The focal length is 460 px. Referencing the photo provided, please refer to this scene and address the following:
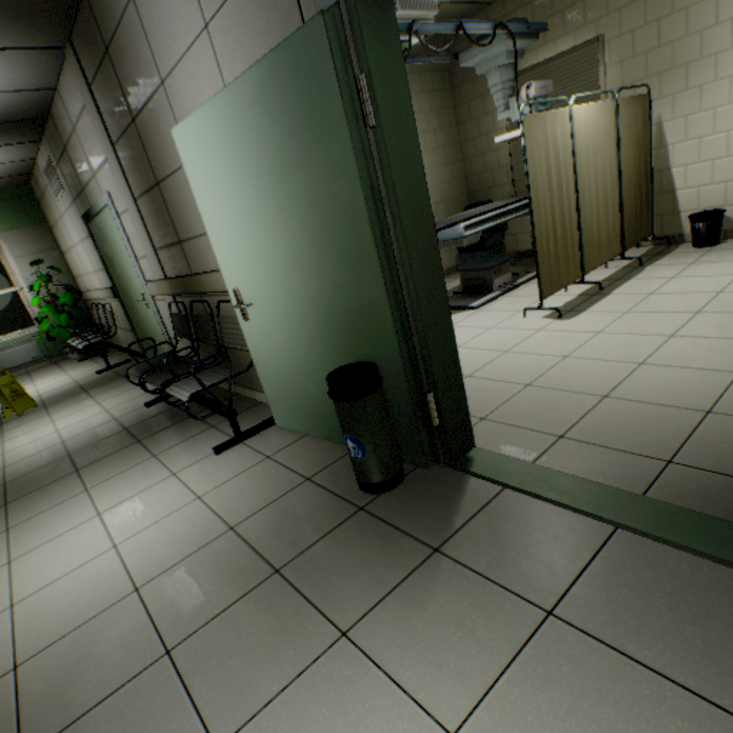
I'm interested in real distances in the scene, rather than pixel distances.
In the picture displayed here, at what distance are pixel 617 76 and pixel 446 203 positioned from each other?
2.58m

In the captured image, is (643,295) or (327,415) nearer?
(327,415)

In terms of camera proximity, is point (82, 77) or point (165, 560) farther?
point (82, 77)

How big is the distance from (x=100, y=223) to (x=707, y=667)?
681 centimetres

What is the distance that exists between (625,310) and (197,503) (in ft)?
12.1

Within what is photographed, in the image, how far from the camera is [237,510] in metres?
2.51

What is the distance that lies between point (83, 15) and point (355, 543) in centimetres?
446

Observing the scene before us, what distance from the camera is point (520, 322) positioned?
14.3ft

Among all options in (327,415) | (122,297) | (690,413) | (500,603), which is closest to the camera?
(500,603)

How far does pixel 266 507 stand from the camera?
2.47 m

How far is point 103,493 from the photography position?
10.2ft

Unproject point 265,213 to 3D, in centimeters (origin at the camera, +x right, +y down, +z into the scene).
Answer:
(-54, -81, 246)

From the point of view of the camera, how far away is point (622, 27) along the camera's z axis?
5.29m

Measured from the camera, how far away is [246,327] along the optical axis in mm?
3110

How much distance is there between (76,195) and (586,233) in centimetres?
646

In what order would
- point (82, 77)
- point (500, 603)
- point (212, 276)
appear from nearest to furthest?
point (500, 603)
point (212, 276)
point (82, 77)

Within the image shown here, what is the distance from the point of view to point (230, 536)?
230 cm

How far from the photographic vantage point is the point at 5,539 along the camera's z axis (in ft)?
9.35

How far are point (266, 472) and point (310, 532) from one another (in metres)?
0.77

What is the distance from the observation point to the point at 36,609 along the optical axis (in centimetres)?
213

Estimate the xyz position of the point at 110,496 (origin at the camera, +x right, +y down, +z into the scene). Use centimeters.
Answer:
(-175, 90, 305)

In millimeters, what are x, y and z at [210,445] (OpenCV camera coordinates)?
(-1193, 610, 3448)
